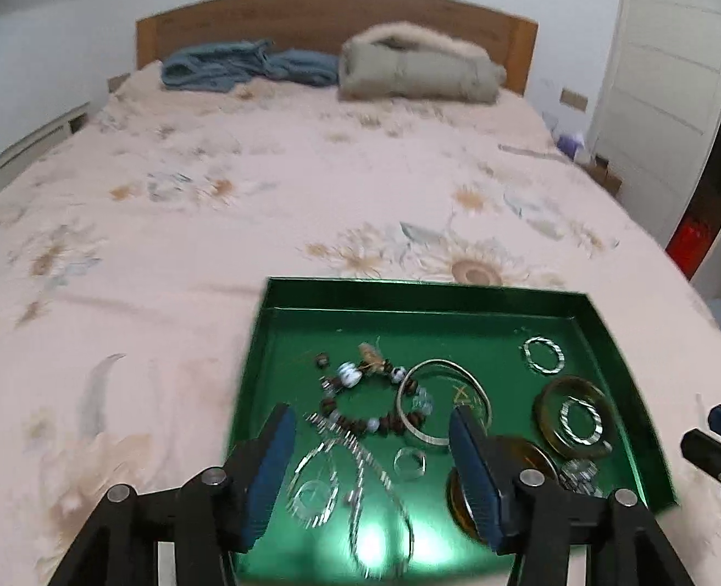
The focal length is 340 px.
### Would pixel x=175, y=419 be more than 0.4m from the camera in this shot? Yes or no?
no

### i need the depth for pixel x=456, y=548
about 14.8cm

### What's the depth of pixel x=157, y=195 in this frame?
about 43.8cm

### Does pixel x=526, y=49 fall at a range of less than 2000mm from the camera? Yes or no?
yes

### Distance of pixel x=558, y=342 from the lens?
about 27.2cm

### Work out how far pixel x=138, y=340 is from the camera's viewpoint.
about 24.0cm

